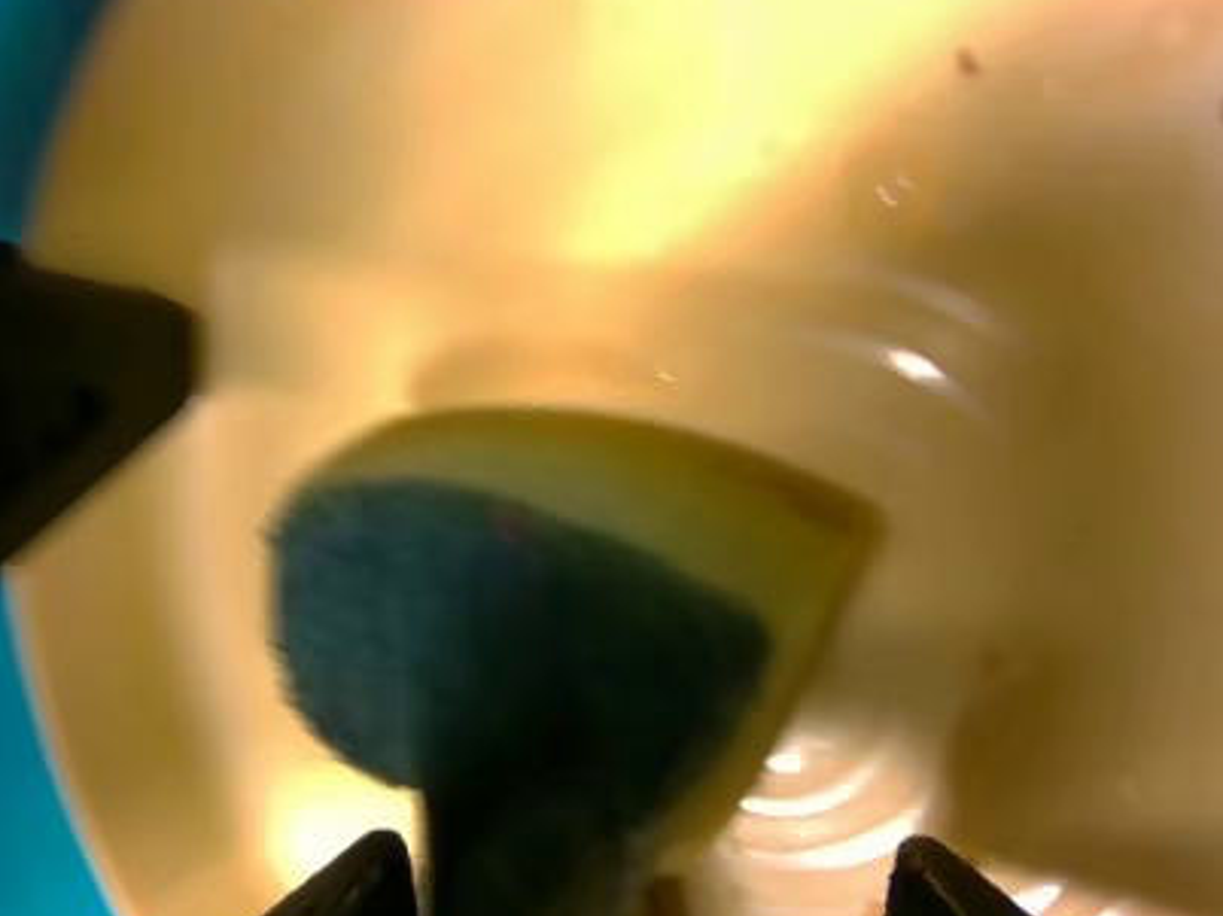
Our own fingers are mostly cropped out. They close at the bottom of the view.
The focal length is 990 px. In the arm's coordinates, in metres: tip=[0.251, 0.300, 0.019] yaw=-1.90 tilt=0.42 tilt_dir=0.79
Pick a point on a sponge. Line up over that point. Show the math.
Sponge: pixel (549, 619)
Where the gripper would land: (643, 888)
Gap right in the picture ≈ -0.011 m
Gap up in the picture ≈ 0.025 m
Picture right, in the arm's axes = (cos(yaw), sin(yaw)) = (cos(-1.90), sin(-1.90)) = (-0.323, -0.946)
Picture up, in the arm's axes = (-sin(yaw), cos(yaw)) = (0.946, -0.323)
Move = gap right * picture right + gap up * picture up = -0.011 * (-0.323, -0.946) + 0.025 * (0.946, -0.323) = (0.027, 0.002) m
Target = tip + move = (0.251, 0.300) + (0.027, 0.002) = (0.278, 0.302) m
Distance to move = sqrt(0.027^2 + 0.002^2) = 0.027 m
Lined up already (within 0.02 m)? 0.027 >= 0.02, so no
